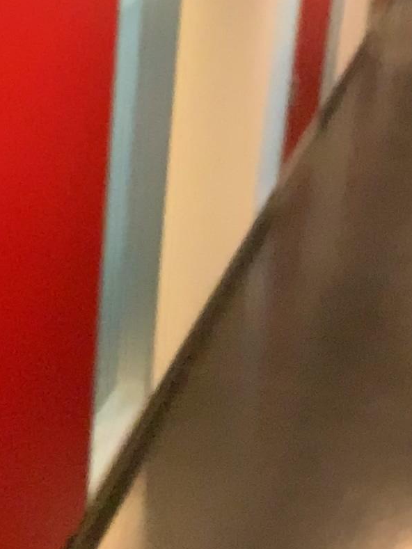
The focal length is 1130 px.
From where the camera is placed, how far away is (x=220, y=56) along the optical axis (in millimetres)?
2899

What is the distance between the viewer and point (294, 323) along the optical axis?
3536 millimetres

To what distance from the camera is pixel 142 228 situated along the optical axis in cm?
276

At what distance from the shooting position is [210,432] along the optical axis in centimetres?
292

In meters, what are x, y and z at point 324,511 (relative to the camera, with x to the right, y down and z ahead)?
(0.26, 0.52, 2.67)

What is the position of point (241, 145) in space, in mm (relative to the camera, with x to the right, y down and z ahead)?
(107, -385, 3384)

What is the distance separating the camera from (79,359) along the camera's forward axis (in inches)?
87.0

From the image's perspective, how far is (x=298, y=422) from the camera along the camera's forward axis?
118 inches

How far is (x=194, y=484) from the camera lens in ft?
8.91

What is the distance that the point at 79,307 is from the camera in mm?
2137

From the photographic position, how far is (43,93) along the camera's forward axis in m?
1.74
